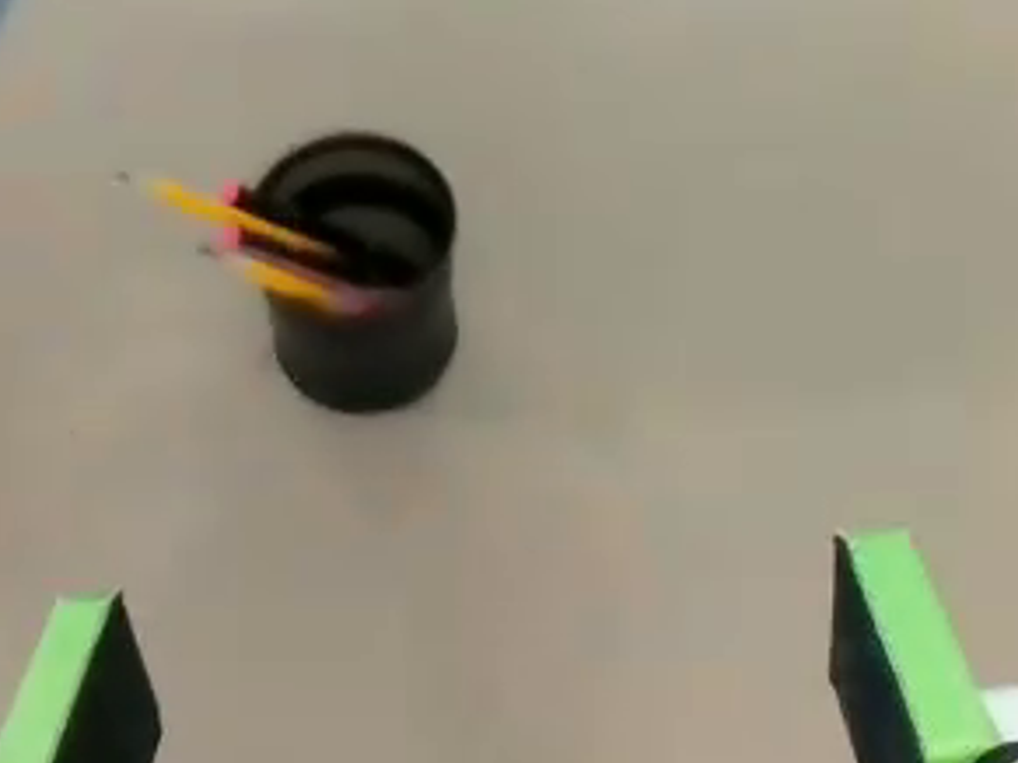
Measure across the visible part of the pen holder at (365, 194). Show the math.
Physical span ≈ 11.8 cm
Edges: (340, 133), (387, 406)
Apparent span = √((387 - 340)² + (406 - 133)²) = 277 px
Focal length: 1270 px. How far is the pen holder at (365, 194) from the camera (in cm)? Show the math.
Depth = focal length · physical span / apparent span = 1270 · 11.8 / 277 = 54.1 cm
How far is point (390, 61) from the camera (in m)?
0.647
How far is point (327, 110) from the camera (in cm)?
63.0
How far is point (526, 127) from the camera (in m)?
0.626
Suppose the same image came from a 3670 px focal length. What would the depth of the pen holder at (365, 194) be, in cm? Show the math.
Depth = focal length · physical span / apparent span = 3670 · 11.8 / 277 = 156.3 cm
